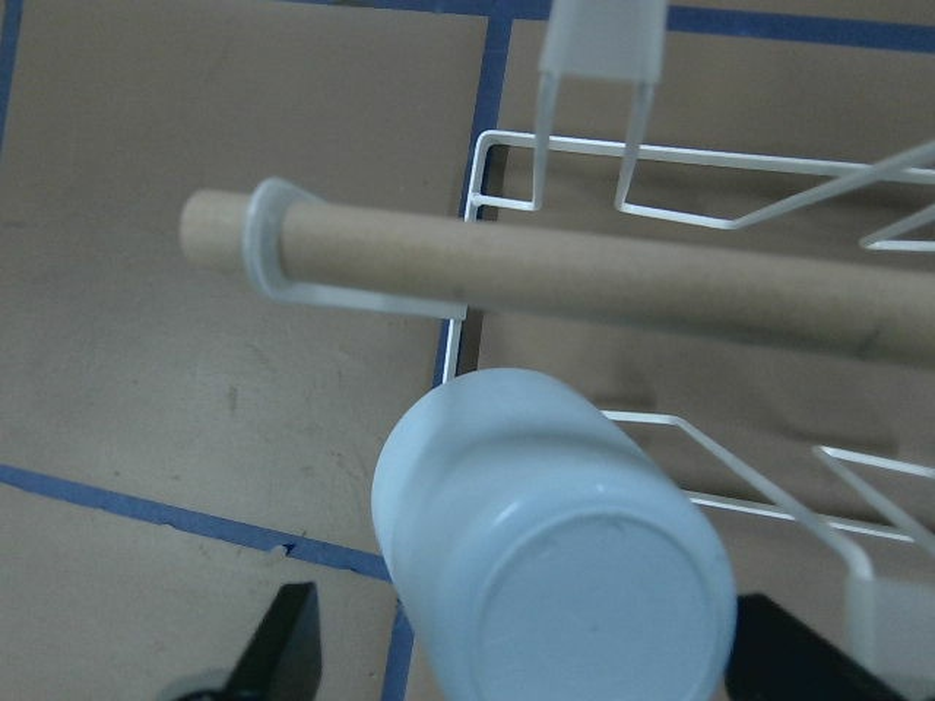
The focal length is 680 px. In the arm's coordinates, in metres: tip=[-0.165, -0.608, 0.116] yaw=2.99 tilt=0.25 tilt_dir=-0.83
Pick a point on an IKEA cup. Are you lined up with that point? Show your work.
IKEA cup: pixel (547, 570)
Where the gripper would land: (521, 599)
Gap right in the picture: about 0.011 m
Gap up in the picture: about 0.020 m
Picture right, in the arm's axes = (cos(yaw), sin(yaw)) = (cos(2.99), sin(2.99)) = (-0.989, 0.151)
Picture up, in the arm's axes = (-sin(yaw), cos(yaw)) = (-0.151, -0.989)
Move = gap right * picture right + gap up * picture up = 0.011 * (-0.989, 0.151) + 0.020 * (-0.151, -0.989) = (-0.014, -0.018) m
New position = tip + move = (-0.165, -0.608) + (-0.014, -0.018) = (-0.179, -0.626) m
Distance to move = sqrt((-0.014)^2 + (-0.018)^2) = 0.023 m
Lined up (within 0.02 m)? 0.023 >= 0.02, so no
